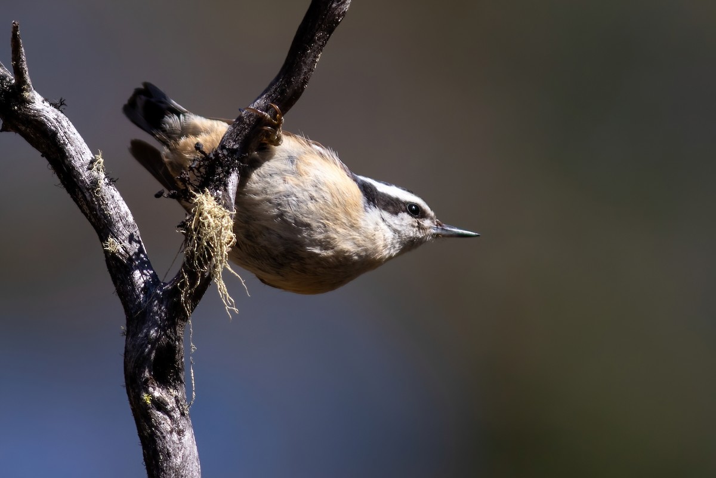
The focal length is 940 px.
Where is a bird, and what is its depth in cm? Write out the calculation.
Position in the image: (289, 200)
Opposite edges: (122, 108), (477, 234)
Apparent size = √((477 - 122)² + (234 - 108)²) = 377 px
True size ≈ 10.7 cm
Depth = focal length × true size / apparent size = 940 × 10.7 / 377 = 26.7 cm
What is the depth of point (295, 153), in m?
0.268
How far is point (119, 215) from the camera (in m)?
0.222
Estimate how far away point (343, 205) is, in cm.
26.7
